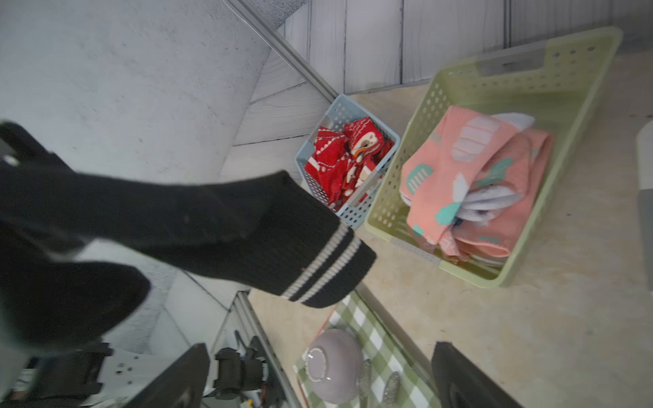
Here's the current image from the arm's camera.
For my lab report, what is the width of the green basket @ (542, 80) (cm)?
Maybe 22.1 centimetres.

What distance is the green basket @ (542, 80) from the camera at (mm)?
Somewhere near 320 millimetres.

